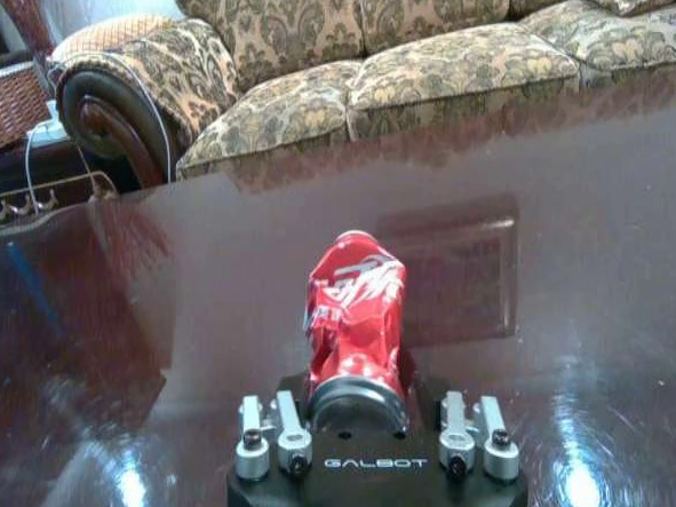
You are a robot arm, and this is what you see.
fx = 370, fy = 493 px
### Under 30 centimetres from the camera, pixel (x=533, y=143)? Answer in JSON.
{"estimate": false}

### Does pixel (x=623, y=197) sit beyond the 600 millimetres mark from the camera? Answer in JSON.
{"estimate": false}

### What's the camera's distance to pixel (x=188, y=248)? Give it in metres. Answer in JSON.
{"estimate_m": 0.476}

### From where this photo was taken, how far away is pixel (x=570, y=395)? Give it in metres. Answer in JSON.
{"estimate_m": 0.208}

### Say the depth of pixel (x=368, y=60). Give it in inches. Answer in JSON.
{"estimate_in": 52.9}

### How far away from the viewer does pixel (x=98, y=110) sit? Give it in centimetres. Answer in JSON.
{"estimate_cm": 108.5}

